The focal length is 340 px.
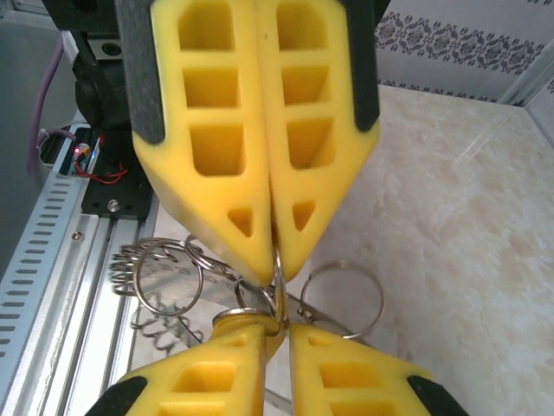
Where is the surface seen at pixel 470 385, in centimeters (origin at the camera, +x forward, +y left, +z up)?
(35.5, -20.4, -18.3)

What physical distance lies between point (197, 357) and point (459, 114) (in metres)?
0.727

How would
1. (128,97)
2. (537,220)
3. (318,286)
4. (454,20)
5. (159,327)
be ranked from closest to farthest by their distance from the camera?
(128,97)
(159,327)
(318,286)
(537,220)
(454,20)

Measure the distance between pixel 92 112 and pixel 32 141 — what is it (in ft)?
0.444

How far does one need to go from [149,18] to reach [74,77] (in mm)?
543

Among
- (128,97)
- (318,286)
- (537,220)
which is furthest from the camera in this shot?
(537,220)

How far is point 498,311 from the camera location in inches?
16.35

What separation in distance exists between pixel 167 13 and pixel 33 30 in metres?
0.652

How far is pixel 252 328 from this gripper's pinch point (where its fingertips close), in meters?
0.012

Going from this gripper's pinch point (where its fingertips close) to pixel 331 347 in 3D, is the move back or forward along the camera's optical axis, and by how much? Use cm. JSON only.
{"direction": "back", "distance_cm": 1.8}

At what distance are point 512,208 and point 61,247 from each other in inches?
24.51

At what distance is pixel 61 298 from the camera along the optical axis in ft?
1.062

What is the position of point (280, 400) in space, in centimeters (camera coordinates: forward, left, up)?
(31.1, -0.3, -17.4)

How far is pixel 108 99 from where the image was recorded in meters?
0.316

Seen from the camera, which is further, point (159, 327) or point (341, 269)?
point (341, 269)

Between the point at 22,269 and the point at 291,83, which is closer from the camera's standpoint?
the point at 291,83

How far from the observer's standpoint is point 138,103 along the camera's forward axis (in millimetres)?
63

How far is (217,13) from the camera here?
0.217 feet

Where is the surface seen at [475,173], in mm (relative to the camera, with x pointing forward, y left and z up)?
(562, -330, 63)

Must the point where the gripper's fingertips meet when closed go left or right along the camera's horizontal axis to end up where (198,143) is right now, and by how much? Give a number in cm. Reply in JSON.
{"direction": "left", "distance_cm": 1.7}

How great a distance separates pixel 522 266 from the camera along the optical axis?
46.5 centimetres

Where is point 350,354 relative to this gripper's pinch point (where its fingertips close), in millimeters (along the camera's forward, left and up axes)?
(-21, -15, 5)

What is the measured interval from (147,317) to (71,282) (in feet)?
0.278

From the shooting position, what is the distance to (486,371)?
1.206 ft

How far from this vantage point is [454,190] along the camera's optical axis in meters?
0.527

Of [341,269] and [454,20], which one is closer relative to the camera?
[341,269]

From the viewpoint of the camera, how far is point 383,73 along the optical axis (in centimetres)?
72.0
